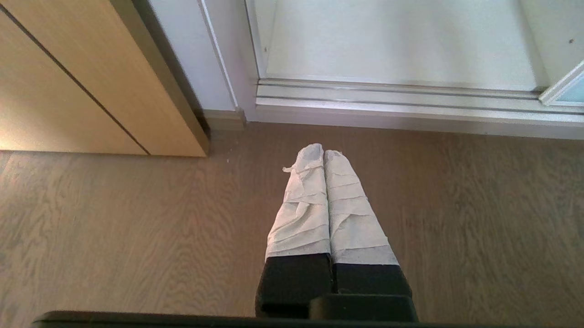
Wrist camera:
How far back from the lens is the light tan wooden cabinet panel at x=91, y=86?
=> The light tan wooden cabinet panel at x=91, y=86 appears at a camera distance of 21.1 inches.
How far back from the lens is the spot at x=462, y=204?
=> The spot at x=462, y=204 appears at a camera distance of 29.7 inches.
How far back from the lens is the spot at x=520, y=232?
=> The spot at x=520, y=232 appears at a camera distance of 28.4 inches.
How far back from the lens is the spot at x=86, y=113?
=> The spot at x=86, y=113 appears at a camera distance of 24.5 inches.
